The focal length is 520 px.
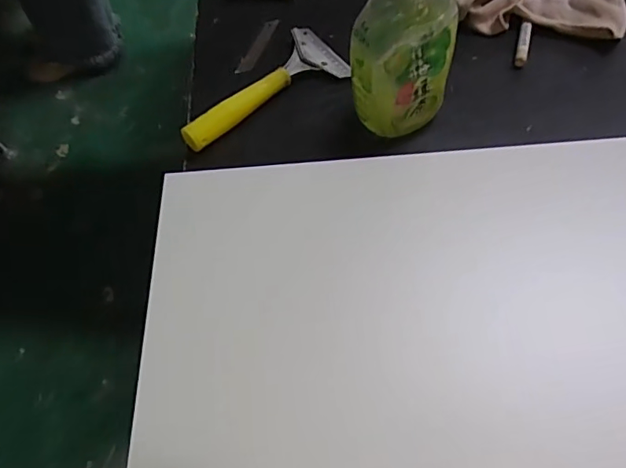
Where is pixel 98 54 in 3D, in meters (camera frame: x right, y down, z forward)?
(-0.740, -0.620, 1.799)

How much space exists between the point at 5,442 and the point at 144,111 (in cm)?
106.8

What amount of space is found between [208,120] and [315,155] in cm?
12.3

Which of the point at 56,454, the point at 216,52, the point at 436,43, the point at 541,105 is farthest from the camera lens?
the point at 56,454

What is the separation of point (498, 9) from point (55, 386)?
4.130ft

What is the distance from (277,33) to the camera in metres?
0.669

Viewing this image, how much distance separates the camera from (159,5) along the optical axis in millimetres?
2109

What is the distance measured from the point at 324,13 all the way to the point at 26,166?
1.287m

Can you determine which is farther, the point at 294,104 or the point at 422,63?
the point at 294,104

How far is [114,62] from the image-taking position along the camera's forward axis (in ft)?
6.010

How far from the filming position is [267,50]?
2.124 ft

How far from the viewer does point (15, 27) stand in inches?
68.00

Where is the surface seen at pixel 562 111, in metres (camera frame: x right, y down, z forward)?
(0.276, -0.135, 0.576)

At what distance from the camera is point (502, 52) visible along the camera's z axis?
2.039 ft

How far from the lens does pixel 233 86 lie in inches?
24.28

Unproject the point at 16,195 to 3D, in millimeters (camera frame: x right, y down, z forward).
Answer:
(-877, -113, 1540)

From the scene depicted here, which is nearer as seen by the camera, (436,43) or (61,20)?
(436,43)

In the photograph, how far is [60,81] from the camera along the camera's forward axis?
1829 millimetres

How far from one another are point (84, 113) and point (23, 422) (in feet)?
3.305

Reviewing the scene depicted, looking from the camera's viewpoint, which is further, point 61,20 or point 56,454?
point 61,20

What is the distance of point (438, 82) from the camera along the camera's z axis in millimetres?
527

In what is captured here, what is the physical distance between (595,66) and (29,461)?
133.8 cm

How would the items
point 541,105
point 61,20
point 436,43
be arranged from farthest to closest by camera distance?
point 61,20 → point 541,105 → point 436,43
